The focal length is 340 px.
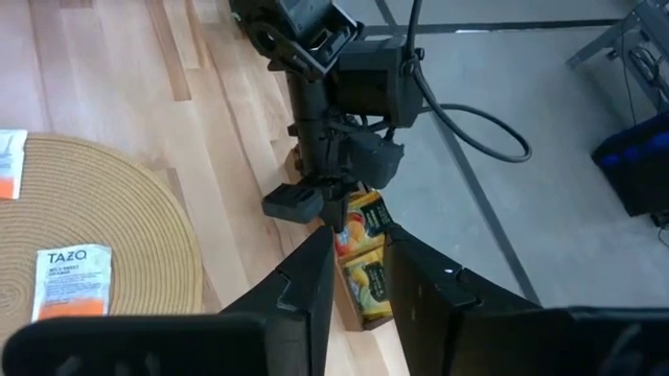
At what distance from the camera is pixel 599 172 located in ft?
7.02

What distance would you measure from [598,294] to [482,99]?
3.982ft

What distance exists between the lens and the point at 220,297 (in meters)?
0.40

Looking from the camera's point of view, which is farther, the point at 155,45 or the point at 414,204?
the point at 414,204

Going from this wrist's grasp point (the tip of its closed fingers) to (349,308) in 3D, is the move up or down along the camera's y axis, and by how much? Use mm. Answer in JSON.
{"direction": "down", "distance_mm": 134}

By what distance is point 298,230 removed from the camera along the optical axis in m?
0.46

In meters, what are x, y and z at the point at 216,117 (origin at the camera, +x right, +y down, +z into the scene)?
(-0.164, -0.095, 0.481)

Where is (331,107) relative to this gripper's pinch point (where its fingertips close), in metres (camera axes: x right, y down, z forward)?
(-0.012, -0.095, 0.226)

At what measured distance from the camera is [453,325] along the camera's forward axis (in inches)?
2.38

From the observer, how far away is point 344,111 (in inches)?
13.15

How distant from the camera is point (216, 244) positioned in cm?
41.9

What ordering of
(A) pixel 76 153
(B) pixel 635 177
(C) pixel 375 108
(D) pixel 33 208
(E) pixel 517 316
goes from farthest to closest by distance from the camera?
(B) pixel 635 177
(A) pixel 76 153
(D) pixel 33 208
(C) pixel 375 108
(E) pixel 517 316

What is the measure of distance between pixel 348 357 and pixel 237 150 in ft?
1.01

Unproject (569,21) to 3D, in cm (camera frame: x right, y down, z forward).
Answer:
(192.8, -133.3, 274.7)

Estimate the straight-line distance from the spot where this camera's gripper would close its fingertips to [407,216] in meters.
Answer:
1.46

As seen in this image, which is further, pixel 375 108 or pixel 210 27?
pixel 210 27

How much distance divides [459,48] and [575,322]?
2.38 metres

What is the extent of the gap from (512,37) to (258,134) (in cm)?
251.7

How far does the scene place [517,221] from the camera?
69.05 inches

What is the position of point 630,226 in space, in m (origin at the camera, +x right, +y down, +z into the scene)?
(1.812, 0.253, 2.047)

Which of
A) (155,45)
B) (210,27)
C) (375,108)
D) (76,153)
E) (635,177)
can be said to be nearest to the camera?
(375,108)

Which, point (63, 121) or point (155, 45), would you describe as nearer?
point (63, 121)

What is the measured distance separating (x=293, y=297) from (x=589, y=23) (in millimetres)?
3803

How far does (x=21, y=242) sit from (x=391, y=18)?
206.2 centimetres

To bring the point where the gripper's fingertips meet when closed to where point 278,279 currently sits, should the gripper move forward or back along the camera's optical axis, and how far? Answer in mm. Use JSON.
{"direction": "back", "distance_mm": 39}

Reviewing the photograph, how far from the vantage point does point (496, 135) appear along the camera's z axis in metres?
1.95

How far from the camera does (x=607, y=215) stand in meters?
2.01
